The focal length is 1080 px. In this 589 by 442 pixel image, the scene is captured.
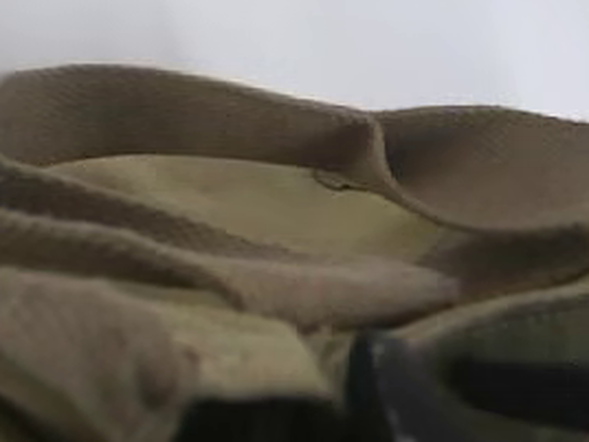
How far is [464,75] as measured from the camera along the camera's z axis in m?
0.457

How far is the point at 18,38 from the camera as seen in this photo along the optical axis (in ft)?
0.940

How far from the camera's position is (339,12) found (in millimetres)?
394

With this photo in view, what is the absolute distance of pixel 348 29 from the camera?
0.398 m

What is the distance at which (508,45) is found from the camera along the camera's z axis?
487mm

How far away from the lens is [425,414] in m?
0.098
